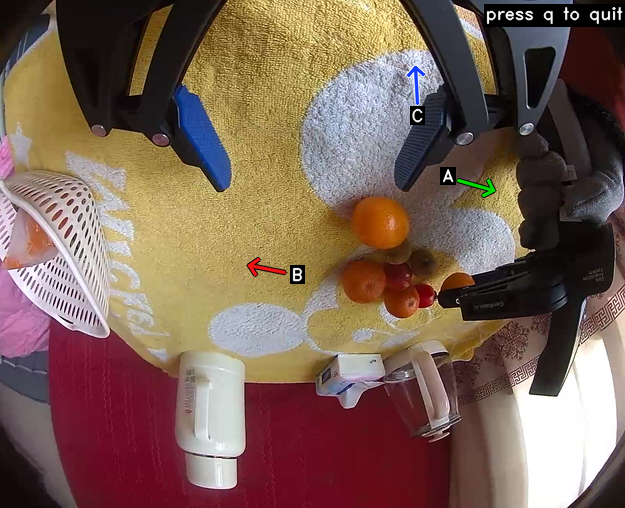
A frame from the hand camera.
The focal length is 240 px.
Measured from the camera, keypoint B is 21.1 cm away.
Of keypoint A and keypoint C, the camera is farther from keypoint A.
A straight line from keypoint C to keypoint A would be 14.0 cm long.
